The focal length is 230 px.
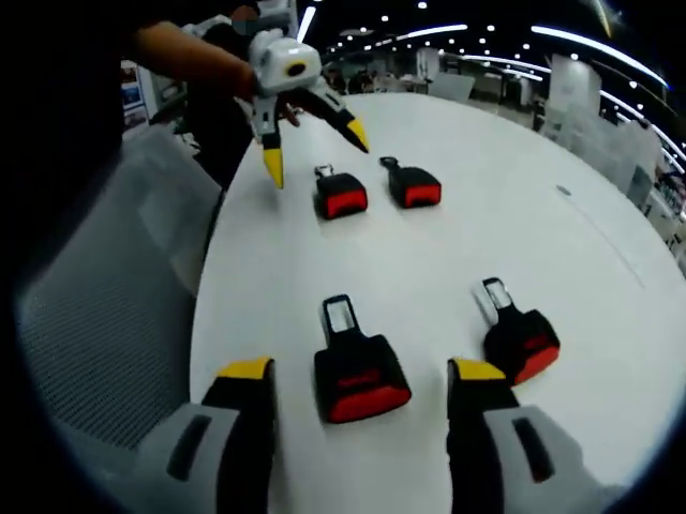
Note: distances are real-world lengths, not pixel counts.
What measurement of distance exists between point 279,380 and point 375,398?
2.91 inches

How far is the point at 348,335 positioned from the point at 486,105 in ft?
19.683

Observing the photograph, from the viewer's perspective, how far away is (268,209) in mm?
284

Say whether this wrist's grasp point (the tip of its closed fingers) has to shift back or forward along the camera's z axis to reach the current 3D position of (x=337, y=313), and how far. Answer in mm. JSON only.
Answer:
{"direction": "forward", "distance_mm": 46}

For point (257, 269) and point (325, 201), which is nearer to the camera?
point (257, 269)

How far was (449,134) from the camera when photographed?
0.478 metres

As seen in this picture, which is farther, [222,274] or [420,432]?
[222,274]

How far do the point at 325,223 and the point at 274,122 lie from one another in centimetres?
14.2

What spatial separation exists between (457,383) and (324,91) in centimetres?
31.7

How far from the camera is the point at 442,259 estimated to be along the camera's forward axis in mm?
199

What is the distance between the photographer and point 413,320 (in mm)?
161

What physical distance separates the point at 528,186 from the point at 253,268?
0.443m

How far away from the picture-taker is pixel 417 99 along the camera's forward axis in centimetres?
101.3

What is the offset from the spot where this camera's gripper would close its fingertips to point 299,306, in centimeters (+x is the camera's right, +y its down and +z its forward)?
(-4.6, -2.5, 5.3)

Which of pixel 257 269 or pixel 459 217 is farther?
pixel 459 217

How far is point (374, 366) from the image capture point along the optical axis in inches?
4.35

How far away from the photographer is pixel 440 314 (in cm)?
16.2

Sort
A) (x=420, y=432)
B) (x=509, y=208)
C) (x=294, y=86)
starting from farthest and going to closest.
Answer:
(x=509, y=208), (x=294, y=86), (x=420, y=432)

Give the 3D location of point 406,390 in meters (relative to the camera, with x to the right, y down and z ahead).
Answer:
(0.029, 0.068, 0.103)

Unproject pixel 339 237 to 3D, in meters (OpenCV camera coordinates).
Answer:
(-0.012, -0.025, 0.231)

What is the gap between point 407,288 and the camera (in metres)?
0.181

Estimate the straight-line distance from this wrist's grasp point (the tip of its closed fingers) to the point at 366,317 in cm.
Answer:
4.7

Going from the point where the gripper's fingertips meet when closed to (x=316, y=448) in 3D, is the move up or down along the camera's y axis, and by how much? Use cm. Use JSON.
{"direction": "down", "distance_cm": 5.5}

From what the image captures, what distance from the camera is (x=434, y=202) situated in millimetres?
248

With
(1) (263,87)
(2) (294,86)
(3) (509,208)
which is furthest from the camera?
(3) (509,208)

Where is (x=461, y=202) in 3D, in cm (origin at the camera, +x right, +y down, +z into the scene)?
(14.2, -7.6, 25.9)

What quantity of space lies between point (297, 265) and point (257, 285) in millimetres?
43
